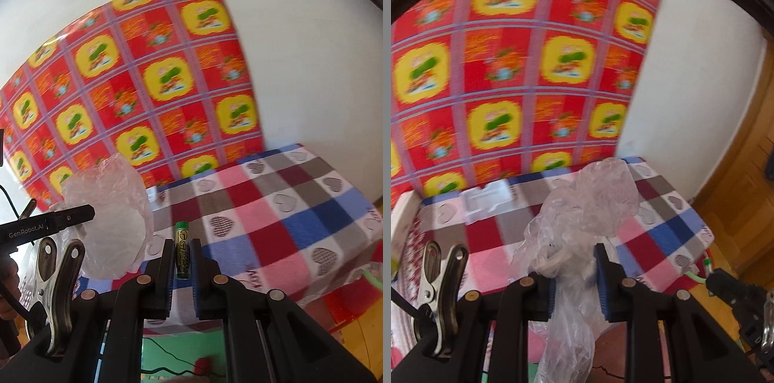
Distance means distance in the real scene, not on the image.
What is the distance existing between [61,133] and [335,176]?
76.4cm

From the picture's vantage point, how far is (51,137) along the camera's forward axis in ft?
1.356

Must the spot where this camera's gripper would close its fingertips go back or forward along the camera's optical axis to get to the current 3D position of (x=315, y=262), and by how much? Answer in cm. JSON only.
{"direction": "forward", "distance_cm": 10.3}

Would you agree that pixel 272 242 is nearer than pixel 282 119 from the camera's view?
Yes

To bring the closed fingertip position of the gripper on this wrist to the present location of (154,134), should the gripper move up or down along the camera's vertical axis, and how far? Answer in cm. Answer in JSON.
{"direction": "up", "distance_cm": 19.6}

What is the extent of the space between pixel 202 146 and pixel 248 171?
150mm

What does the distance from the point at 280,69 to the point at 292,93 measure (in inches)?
3.26

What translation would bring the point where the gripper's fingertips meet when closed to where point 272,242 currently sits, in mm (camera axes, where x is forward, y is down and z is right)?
(163, 50, 150)

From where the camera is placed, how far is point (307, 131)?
0.499m

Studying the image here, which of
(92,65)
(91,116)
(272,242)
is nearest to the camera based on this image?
(272,242)

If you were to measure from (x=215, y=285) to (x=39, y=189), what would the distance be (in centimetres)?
71.5

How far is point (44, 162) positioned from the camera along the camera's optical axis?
0.452 metres

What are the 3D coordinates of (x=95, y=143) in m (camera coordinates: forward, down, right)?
(0.457, -0.139, -0.274)

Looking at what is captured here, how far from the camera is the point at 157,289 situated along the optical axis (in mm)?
70

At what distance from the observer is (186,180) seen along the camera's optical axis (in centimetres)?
53.3

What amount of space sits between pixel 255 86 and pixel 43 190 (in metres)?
0.774

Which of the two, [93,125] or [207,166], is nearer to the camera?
[93,125]

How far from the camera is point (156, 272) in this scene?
82 millimetres

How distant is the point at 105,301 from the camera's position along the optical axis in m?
0.061

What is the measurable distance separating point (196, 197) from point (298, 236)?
10.38 inches

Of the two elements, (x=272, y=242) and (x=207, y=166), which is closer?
(x=272, y=242)

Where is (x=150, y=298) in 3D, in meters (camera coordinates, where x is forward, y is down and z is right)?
(0.067, 0.046, -0.017)

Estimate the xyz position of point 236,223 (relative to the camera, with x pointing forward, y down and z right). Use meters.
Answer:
(0.356, 0.064, 0.092)

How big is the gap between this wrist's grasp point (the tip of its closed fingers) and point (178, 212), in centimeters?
31.1

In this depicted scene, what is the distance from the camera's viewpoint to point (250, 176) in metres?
0.457

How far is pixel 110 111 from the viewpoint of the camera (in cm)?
41.3

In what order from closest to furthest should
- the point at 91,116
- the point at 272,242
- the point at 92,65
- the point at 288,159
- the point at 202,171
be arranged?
the point at 272,242
the point at 92,65
the point at 91,116
the point at 288,159
the point at 202,171
